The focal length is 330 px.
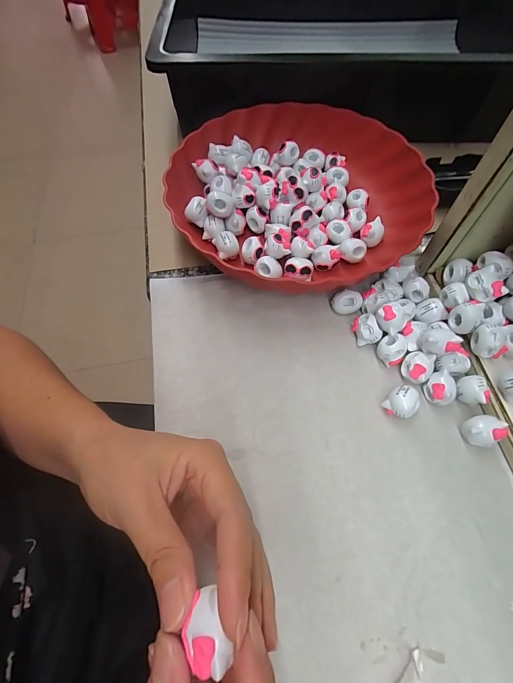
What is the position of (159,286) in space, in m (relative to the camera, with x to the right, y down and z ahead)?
(-0.090, -0.052, 0.307)

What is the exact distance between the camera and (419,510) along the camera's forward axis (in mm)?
224

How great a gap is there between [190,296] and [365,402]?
0.579 ft

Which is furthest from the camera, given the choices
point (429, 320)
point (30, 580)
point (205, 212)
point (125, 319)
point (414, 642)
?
point (125, 319)

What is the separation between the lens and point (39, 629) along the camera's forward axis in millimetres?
210

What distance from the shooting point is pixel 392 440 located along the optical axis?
246 mm

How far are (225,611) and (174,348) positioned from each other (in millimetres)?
196

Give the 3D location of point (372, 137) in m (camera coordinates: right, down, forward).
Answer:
(0.122, -0.215, 0.345)

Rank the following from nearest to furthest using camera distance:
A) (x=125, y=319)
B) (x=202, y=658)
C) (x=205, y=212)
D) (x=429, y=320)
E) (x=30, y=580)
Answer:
(x=202, y=658)
(x=30, y=580)
(x=429, y=320)
(x=205, y=212)
(x=125, y=319)

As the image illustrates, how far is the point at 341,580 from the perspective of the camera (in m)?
0.206

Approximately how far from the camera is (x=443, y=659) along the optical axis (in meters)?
0.188

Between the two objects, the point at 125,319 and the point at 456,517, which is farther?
the point at 125,319

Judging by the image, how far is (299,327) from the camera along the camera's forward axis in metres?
0.291

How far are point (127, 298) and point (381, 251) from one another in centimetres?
176.6

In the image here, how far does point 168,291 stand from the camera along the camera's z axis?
1.002 feet

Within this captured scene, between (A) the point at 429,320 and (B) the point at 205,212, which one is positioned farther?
(B) the point at 205,212

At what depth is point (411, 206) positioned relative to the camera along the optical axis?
0.314m

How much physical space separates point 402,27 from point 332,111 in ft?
0.913

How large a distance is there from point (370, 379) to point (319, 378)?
0.138 ft

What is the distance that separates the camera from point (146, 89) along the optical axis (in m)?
0.408

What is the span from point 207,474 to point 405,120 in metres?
0.430

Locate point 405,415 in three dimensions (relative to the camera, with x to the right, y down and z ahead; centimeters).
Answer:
(10.9, 5.4, 24.0)

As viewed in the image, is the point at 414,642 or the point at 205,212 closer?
the point at 414,642
